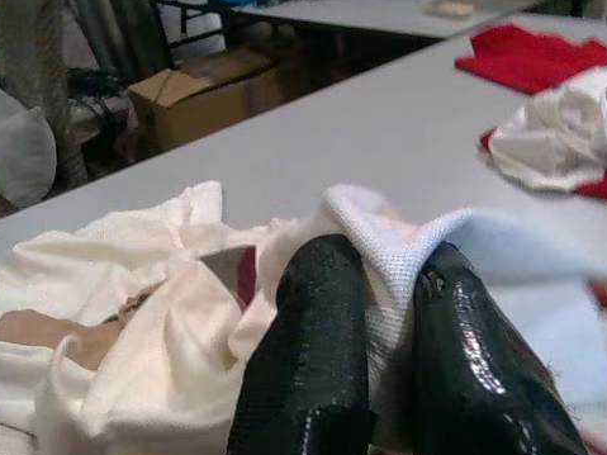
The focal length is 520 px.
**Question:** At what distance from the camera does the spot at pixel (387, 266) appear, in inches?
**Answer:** 3.0

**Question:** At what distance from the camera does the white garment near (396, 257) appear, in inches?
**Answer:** 3.0

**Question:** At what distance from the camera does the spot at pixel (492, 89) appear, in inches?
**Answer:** 29.1

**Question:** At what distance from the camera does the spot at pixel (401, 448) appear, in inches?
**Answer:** 2.9

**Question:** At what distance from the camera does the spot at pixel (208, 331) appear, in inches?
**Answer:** 10.3

